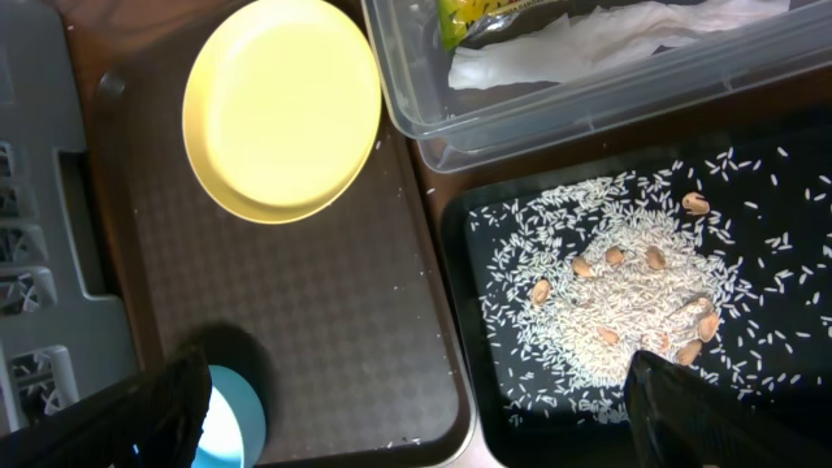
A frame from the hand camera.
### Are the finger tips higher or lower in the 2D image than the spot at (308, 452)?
The finger tips are higher in the 2D image.

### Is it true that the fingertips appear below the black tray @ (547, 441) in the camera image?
No.

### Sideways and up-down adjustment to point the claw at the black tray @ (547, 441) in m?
Approximately 0.095 m right and 0.187 m down.

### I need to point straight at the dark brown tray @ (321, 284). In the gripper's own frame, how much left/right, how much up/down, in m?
Shift 0.076 m left and 0.113 m down.

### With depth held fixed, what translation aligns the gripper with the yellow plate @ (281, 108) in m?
I'd say 0.113 m left and 0.018 m up.

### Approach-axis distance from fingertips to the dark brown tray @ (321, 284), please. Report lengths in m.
Looks like 0.227 m.

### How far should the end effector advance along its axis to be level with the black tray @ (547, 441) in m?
The black tray @ (547, 441) is 0.137 m ahead.

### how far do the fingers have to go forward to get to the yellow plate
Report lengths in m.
Approximately 0.297 m.

